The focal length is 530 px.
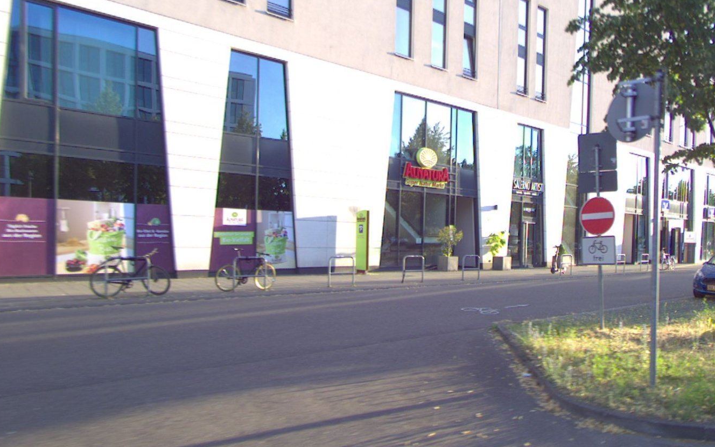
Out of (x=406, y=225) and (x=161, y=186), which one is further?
(x=406, y=225)

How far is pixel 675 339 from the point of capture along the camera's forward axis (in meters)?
7.33

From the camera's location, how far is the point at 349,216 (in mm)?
19454

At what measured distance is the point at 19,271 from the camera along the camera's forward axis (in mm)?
13568

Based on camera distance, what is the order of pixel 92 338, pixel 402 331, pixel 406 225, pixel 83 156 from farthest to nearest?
pixel 406 225 → pixel 83 156 → pixel 402 331 → pixel 92 338

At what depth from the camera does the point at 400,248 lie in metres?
21.2

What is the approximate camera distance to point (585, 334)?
7.48m

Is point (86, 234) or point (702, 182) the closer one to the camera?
point (86, 234)

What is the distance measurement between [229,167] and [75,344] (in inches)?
398

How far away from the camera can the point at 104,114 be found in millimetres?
14779

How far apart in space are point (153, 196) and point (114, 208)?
106 cm

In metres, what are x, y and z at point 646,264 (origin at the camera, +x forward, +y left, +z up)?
(30.25, -16.84, -2.28)

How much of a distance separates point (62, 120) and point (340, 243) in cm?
913

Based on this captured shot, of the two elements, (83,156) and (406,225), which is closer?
(83,156)

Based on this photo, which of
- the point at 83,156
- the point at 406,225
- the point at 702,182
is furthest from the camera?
the point at 702,182

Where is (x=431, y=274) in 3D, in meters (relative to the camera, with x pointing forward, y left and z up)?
(19.14, -2.70, -1.77)

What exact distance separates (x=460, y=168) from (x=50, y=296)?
16.7m

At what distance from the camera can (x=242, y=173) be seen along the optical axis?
17121mm

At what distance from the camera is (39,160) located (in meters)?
13.8

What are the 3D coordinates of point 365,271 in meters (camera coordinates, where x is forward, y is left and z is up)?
(19.12, -0.30, -1.67)

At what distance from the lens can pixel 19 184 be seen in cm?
1358

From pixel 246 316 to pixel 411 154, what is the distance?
530 inches

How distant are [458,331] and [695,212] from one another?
128 feet
